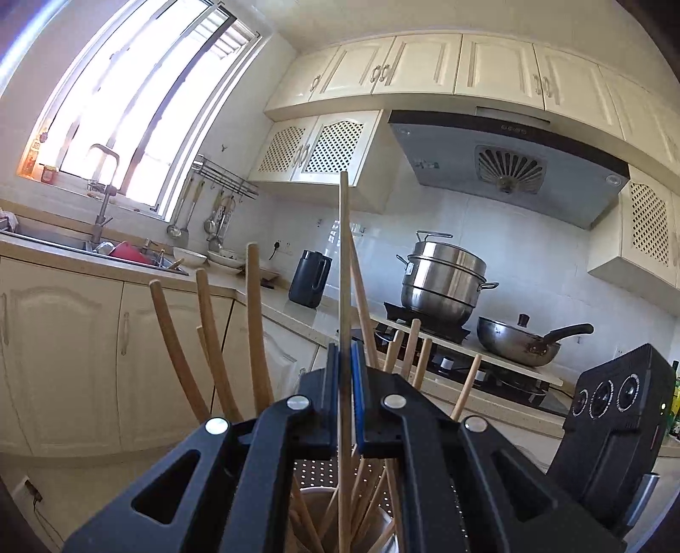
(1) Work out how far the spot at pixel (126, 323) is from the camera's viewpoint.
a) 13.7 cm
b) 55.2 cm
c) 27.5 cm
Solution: b
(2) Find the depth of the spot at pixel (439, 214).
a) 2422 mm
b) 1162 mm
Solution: b
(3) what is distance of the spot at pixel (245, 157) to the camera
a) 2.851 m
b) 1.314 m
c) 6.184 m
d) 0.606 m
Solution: b
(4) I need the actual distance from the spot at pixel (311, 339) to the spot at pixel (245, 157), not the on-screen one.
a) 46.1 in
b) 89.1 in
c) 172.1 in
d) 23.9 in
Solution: a
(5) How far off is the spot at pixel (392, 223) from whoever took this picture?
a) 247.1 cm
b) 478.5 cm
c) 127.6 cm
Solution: c
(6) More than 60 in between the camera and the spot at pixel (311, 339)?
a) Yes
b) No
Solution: b
